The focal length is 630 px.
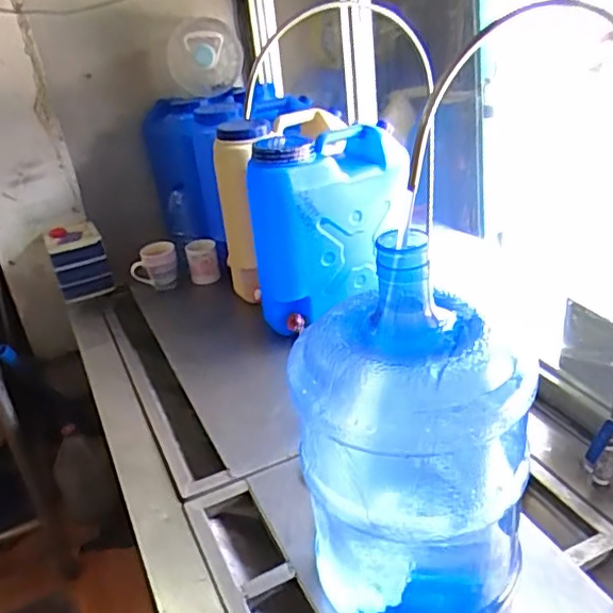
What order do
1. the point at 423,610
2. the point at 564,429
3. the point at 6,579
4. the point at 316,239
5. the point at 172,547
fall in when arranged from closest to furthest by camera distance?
the point at 423,610, the point at 172,547, the point at 564,429, the point at 316,239, the point at 6,579

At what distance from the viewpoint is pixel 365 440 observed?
22.95 inches

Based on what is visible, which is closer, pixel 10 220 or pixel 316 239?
pixel 316 239

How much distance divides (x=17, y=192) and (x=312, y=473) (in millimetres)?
1240

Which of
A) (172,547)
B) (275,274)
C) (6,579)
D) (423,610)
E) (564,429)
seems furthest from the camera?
(6,579)

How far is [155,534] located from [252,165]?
689mm

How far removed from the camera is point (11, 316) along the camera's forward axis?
5.471 feet

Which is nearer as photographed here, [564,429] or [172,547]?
[172,547]

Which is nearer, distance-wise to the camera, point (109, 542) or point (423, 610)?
point (423, 610)

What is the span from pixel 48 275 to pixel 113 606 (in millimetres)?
831

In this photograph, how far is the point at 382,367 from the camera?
598 mm

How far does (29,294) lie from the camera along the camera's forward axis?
5.502 ft

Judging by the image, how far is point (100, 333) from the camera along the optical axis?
4.799 ft

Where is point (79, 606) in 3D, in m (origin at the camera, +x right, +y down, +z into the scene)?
(-0.534, 0.704, 1.483)

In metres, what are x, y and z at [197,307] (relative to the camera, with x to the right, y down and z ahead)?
(-0.270, 0.001, 1.564)

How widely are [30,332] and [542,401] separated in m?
1.31

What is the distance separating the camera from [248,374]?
130.2 centimetres

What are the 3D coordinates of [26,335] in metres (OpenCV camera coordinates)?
(-0.758, 0.079, 1.706)

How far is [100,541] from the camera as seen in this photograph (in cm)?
167.6

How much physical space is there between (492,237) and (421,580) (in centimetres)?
131.9

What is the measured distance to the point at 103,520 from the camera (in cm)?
170.3

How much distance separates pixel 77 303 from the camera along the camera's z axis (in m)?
1.56

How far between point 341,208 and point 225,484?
1.813 feet
